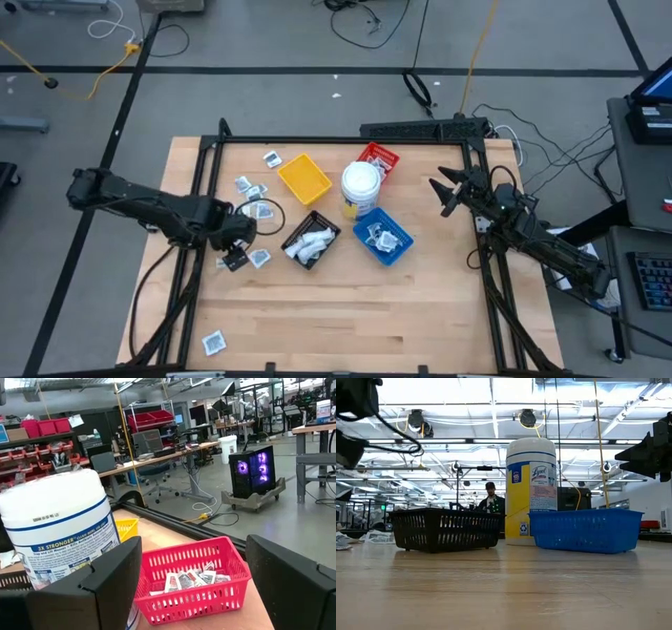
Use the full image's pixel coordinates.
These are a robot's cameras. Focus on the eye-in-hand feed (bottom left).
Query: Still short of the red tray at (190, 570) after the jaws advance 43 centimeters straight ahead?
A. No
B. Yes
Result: A
